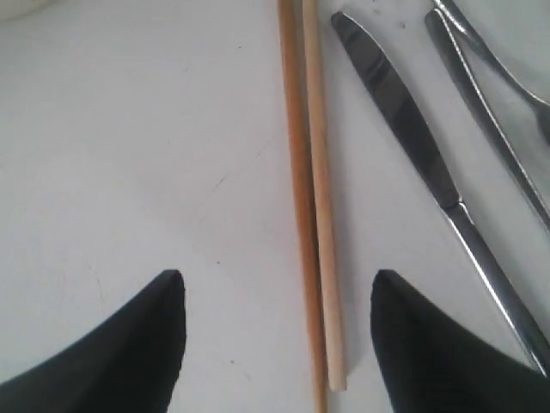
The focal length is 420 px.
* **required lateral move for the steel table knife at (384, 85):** right
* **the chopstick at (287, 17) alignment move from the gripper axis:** right 0.2 in; up 3.0 in
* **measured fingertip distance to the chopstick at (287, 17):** 5.5 in
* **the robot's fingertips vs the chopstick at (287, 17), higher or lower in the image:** lower
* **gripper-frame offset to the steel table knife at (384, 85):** right 2.0 in; up 1.8 in; forward 4.0 in
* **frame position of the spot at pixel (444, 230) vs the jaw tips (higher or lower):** higher
